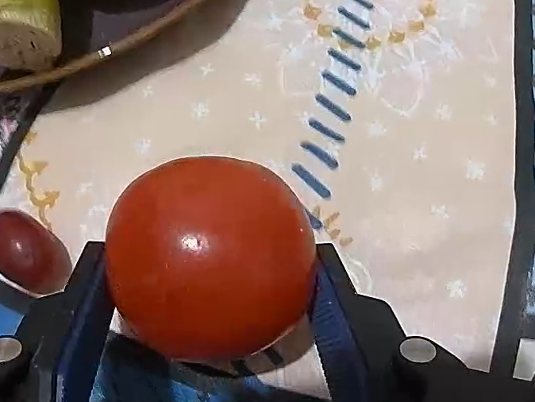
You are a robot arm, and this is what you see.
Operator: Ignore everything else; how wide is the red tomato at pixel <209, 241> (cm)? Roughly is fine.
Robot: 5
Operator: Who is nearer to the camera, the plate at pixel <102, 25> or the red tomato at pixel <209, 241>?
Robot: red tomato
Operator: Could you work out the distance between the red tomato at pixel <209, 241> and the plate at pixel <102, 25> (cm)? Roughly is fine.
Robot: 12
